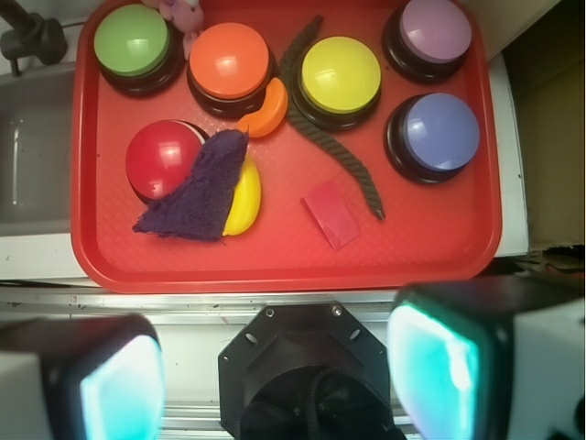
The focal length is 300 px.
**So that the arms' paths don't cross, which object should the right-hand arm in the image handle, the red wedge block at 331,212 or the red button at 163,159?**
the red wedge block

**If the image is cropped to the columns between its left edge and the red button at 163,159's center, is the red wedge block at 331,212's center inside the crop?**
no

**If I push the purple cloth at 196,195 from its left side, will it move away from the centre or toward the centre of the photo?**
toward the centre

